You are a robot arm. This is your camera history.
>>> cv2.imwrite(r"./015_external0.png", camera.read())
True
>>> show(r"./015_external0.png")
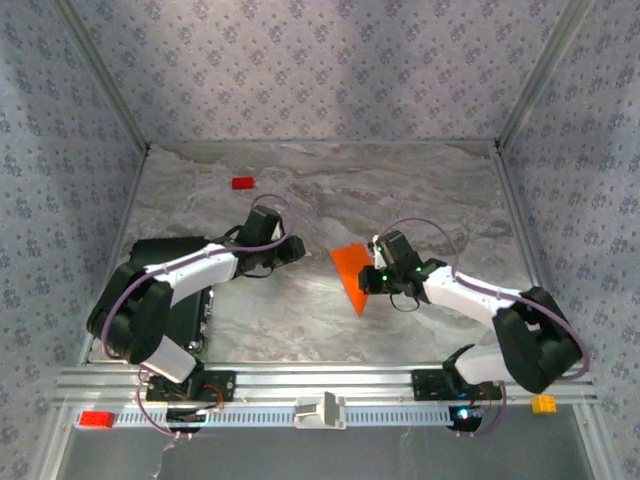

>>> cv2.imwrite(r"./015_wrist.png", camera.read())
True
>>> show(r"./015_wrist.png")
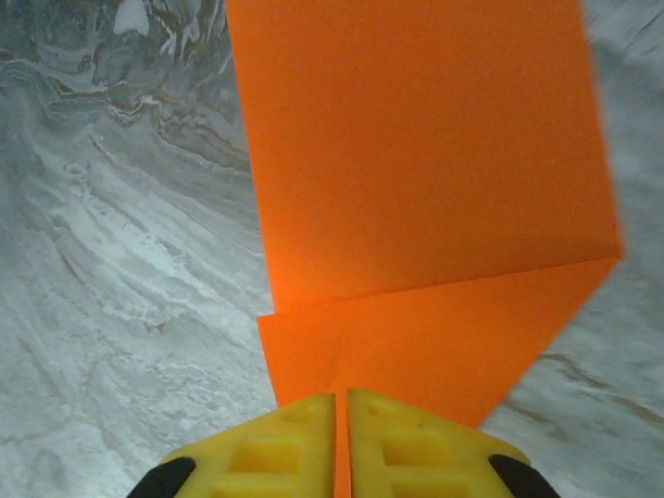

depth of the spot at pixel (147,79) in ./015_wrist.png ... 17.0 cm.
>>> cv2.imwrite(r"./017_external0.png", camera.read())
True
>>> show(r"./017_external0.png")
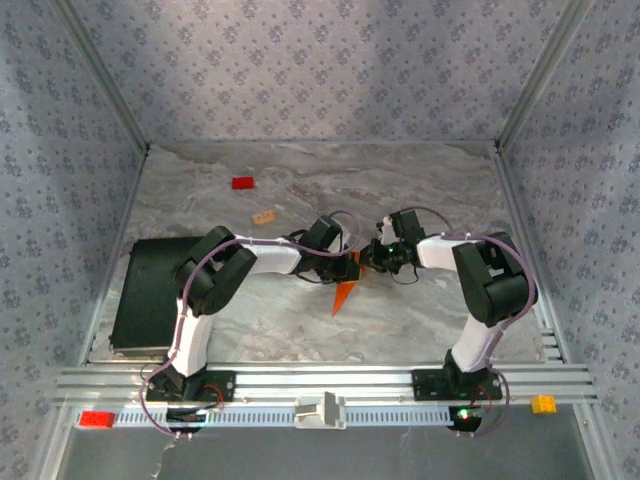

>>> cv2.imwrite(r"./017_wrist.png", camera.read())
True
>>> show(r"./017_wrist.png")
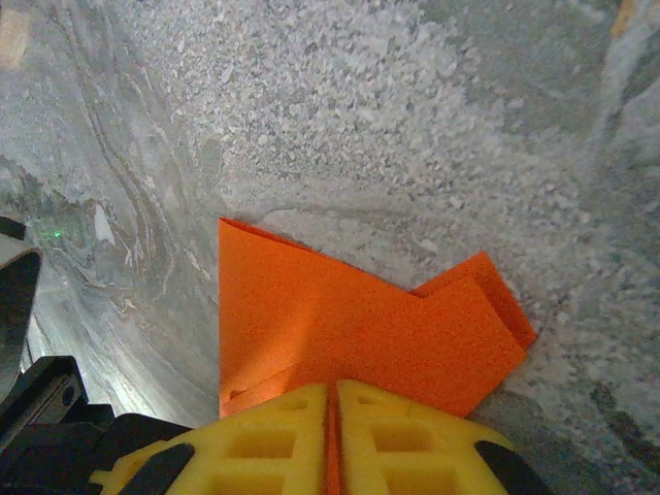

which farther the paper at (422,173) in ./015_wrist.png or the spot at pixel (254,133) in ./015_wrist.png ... The spot at pixel (254,133) in ./015_wrist.png.
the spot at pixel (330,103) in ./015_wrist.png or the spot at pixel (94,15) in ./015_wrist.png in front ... The spot at pixel (330,103) in ./015_wrist.png.
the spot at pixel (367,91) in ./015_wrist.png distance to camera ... 12.6 cm.
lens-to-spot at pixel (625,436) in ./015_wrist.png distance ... 9.9 cm.
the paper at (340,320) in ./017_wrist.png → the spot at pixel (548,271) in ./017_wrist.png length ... 4.4 cm.
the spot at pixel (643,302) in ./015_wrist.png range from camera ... 9.7 cm.
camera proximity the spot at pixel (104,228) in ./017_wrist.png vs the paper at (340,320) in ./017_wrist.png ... The paper at (340,320) in ./017_wrist.png.
